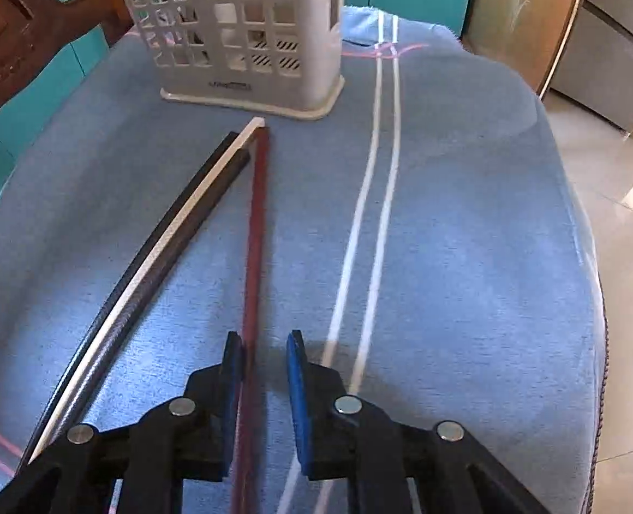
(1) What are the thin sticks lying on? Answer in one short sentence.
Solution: They are lying on a blue-grey cloth with white stripes.
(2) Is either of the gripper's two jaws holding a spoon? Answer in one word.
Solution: No
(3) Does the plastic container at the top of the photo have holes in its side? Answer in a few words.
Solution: Yes, it has holes.
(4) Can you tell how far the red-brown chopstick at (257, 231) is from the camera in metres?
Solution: Maybe 0.154 m.
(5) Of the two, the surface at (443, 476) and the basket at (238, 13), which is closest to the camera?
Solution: The surface at (443, 476) is nearer the lens.
